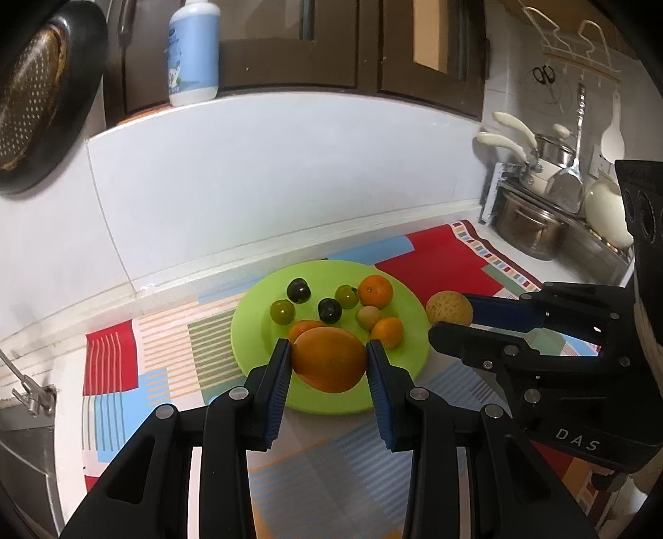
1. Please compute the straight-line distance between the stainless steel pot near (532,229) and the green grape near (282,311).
approximately 52.5 centimeters
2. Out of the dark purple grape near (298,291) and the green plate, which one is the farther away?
the dark purple grape
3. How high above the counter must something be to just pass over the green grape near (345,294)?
approximately 2.8 centimeters
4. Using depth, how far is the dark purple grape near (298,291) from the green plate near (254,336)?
approximately 7.6 centimeters
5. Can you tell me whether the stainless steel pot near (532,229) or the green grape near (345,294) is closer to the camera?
the green grape
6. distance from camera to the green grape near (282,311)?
approximately 27.3 centimeters
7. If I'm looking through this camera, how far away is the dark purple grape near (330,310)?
approximately 27.6 centimeters
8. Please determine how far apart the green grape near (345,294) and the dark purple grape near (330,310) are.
approximately 3.0 centimeters
